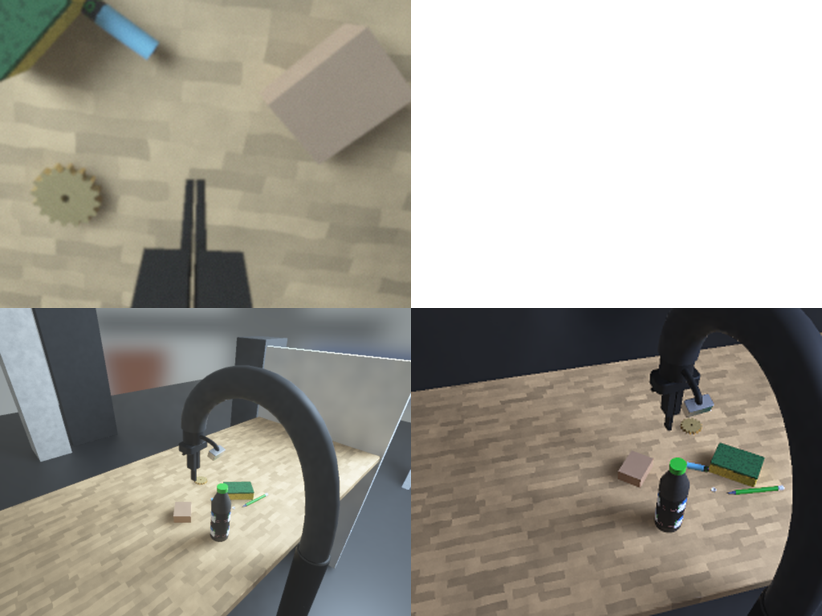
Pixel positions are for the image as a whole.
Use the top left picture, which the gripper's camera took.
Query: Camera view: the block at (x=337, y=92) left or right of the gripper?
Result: Hmm, right.
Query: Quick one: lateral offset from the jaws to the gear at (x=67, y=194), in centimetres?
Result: Maybe 9.9cm to the left.
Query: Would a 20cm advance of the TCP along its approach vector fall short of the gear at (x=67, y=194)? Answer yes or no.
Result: No
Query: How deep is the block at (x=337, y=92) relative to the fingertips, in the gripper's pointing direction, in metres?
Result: Looks like 0.054m.
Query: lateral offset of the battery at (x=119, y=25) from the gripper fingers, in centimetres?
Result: It comes to 4.8cm to the left.
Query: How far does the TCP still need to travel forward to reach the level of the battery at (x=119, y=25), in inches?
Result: Roughly 2.7in ahead of the tips.
